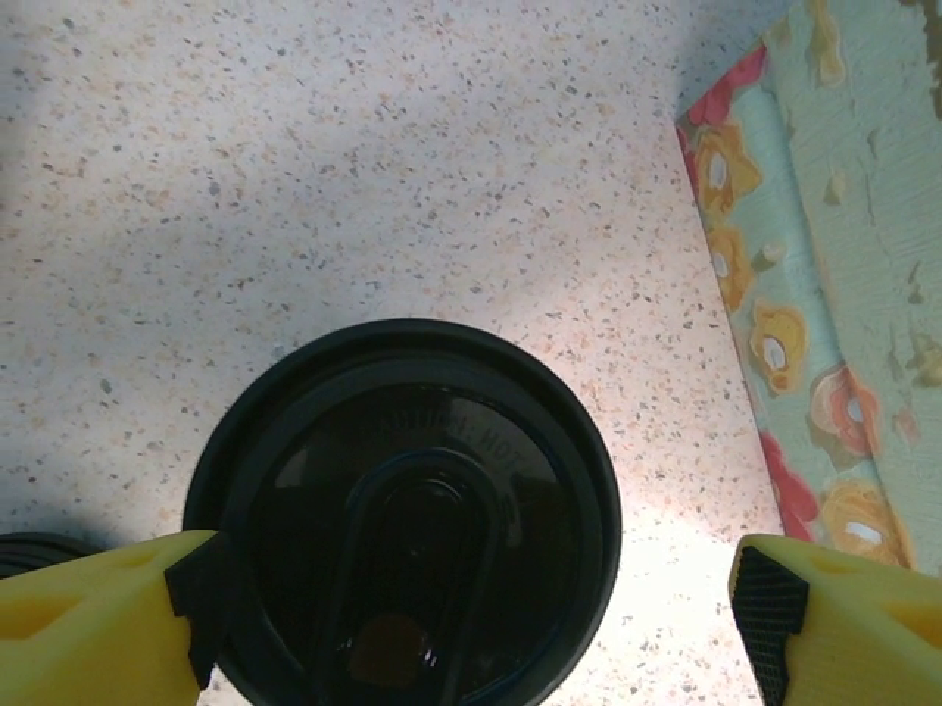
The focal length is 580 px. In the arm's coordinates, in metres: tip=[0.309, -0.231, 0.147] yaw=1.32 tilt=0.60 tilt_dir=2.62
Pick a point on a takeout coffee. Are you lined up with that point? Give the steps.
Takeout coffee: at (405, 500)
Where the gripper would land if lowered straight down: (464, 541)
Gap right in the picture ≈ -0.011 m
Gap up in the picture ≈ 0.007 m
Picture right, in the arm's axes = (cos(yaw), sin(yaw)) = (cos(1.32), sin(1.32)) = (0.248, 0.969)
Picture up, in the arm's axes = (-sin(yaw), cos(yaw)) = (-0.969, 0.248)
Move = gap right × picture right + gap up × picture up = -0.011 × (0.248, 0.969) + 0.007 × (-0.969, 0.248) = (-0.010, -0.009) m
Target = tip + move = (0.309, -0.231) + (-0.010, -0.009) = (0.299, -0.240) m
Distance to move = √((-0.010)² + (-0.009)²) = 0.013 m
Lined up (within 0.02 m)? 0.013 < 0.02, so yes
